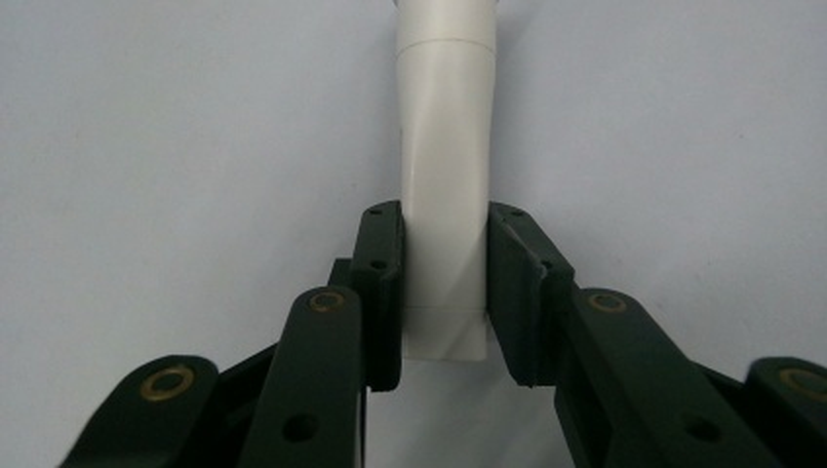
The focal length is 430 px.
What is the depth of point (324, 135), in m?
0.126
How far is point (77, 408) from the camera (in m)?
0.143
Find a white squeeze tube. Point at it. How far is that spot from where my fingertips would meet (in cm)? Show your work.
Where the fingertips would meet: at (451, 241), depth ~ 11.2 cm
White squeeze tube: at (445, 39), depth ~ 8.8 cm
Forward = object depth - fingertip depth = 8.8 - 11.2 = -2.4 cm
Right of the fingertips ~ -0.3 cm
Down from the fingertips ~ -4.2 cm
Distance = sqrt(forward**2 + right**2 + down**2) = sqrt((-2.4)**2 + (-0.3)**2 + (-4.2)**2) = 4.8 cm
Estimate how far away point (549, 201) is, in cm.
11.1
